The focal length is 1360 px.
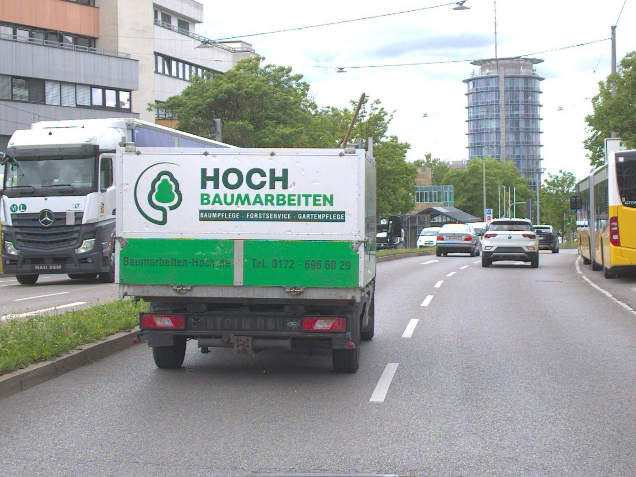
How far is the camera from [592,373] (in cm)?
1358

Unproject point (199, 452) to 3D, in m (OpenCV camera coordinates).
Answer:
(-0.77, 1.38, 8.84)

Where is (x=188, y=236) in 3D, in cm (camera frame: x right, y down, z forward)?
(-107, -1, 1130)

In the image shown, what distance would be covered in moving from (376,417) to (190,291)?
2019 mm

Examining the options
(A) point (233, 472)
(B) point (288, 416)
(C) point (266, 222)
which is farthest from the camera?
(C) point (266, 222)

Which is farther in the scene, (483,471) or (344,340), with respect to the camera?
(344,340)

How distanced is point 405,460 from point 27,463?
7.77ft

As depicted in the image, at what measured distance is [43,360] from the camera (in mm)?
12389

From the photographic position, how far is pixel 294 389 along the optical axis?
12.0 metres

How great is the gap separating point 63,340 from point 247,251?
3015 millimetres

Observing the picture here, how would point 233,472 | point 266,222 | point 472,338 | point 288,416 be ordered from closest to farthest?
1. point 233,472
2. point 288,416
3. point 266,222
4. point 472,338

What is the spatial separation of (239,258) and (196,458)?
2.81m

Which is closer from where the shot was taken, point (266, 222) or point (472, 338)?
point (266, 222)

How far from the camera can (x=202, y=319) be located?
11.8m

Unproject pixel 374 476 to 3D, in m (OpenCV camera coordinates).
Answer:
(0.34, 1.42, 8.20)

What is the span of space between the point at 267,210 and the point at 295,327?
42.1 inches

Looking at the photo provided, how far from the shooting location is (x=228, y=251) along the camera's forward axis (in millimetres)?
11256

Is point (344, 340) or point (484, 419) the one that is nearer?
point (484, 419)

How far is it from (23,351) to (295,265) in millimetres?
2995

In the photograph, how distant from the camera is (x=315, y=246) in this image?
36.8 ft

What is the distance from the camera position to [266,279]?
11235 millimetres

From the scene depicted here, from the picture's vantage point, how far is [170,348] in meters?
12.3

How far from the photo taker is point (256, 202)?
36.9 ft
